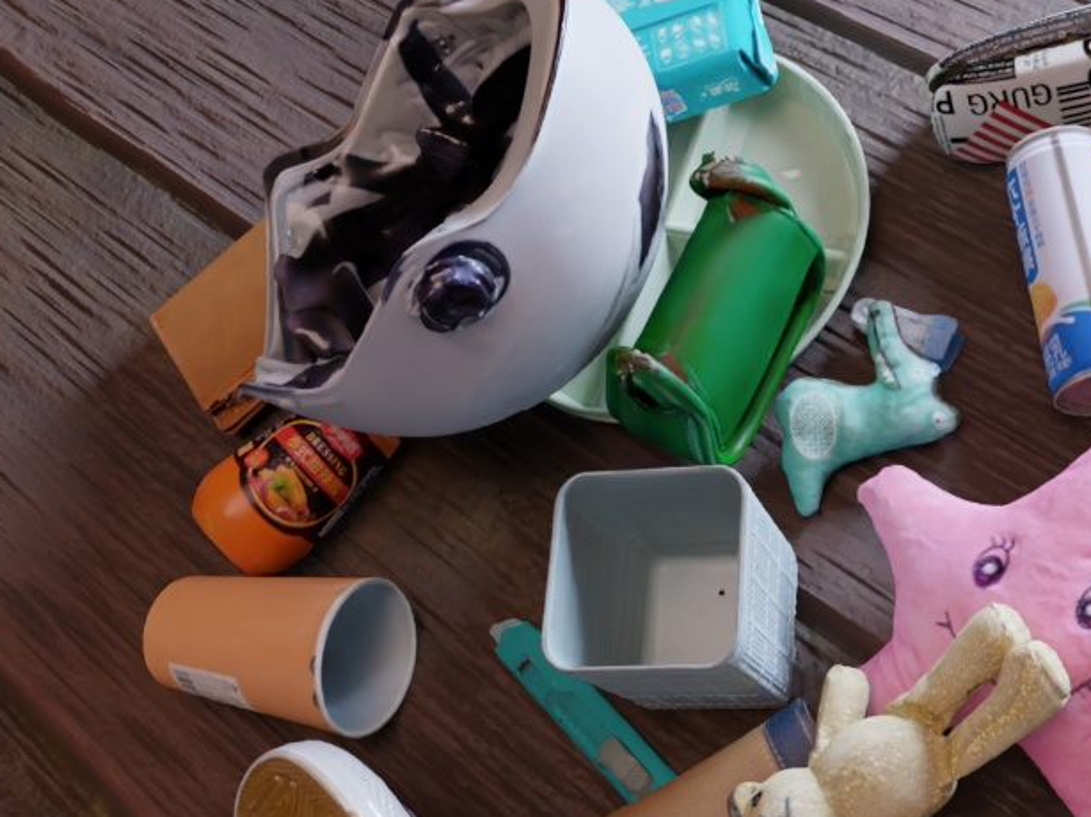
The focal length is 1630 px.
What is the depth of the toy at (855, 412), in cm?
80.0
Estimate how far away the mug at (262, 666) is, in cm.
82.9
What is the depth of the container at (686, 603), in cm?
74.4
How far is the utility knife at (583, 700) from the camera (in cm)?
78.5
